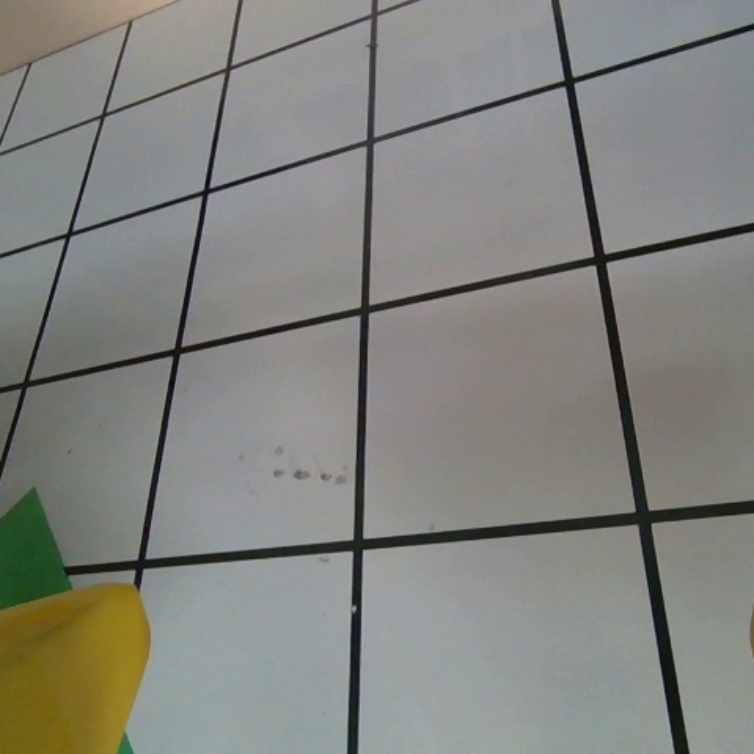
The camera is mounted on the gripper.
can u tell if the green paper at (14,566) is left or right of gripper left
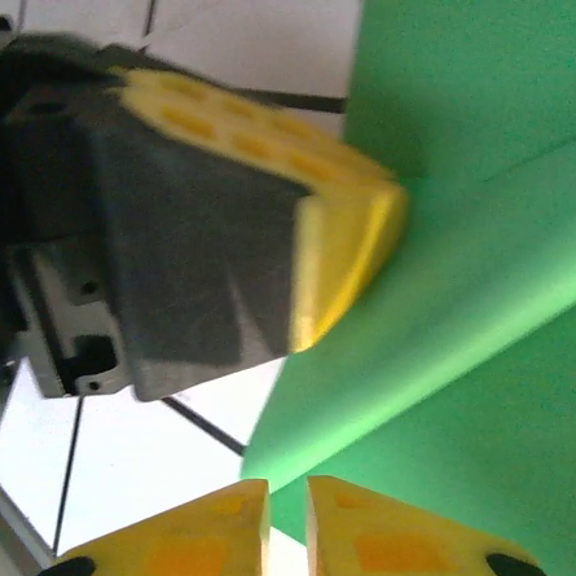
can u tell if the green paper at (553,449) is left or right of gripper right
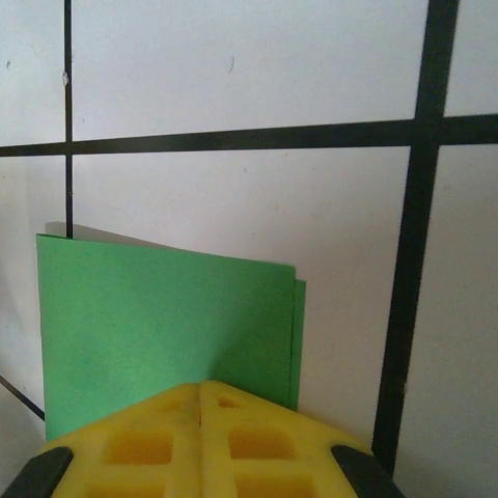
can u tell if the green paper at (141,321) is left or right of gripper left
